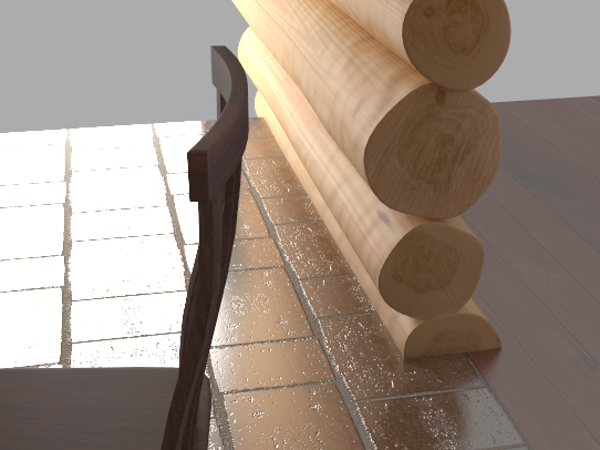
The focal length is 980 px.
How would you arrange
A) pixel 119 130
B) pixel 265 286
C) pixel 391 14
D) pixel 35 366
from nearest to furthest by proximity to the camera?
pixel 391 14
pixel 35 366
pixel 265 286
pixel 119 130

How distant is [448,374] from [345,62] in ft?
3.43

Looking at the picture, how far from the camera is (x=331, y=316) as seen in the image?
3341 mm

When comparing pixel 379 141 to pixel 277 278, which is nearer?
pixel 379 141

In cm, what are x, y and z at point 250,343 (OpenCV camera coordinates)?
(-16, 38, 318)

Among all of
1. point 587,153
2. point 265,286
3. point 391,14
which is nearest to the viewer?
point 391,14

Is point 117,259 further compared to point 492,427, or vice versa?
point 117,259

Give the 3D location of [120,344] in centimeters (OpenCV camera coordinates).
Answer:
(-58, 39, 317)

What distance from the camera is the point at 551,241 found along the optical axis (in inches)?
154

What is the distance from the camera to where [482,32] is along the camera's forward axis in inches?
105

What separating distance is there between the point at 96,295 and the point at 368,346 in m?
1.01

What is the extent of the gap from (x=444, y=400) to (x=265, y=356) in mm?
593

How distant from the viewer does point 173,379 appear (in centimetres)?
139

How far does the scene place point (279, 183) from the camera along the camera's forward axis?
4.50 meters

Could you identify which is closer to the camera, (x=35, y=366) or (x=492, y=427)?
(x=492, y=427)

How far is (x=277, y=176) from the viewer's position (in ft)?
15.0

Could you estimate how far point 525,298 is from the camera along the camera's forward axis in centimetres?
346

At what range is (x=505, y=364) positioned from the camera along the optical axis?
120 inches

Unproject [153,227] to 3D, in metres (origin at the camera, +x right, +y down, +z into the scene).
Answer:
(-0.60, 0.01, 4.04)

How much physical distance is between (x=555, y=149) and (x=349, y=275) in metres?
1.79

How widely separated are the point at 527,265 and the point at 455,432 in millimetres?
1159

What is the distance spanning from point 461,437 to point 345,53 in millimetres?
1303

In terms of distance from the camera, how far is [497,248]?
3.85m
